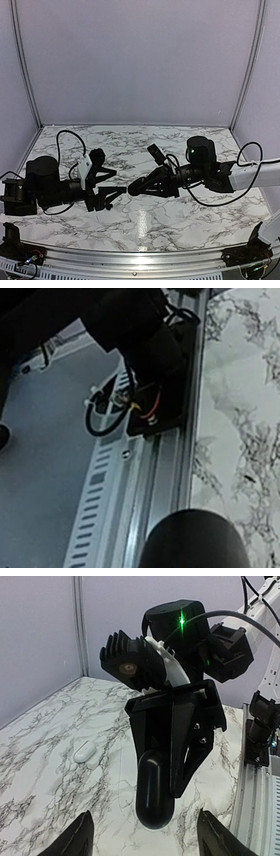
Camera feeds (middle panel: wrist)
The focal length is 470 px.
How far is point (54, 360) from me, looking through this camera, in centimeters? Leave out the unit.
77

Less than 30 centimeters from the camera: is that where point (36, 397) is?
no

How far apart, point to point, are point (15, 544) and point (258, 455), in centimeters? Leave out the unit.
27

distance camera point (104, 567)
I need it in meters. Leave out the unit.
0.40

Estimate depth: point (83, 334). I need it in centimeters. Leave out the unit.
79

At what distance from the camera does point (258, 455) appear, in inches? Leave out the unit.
15

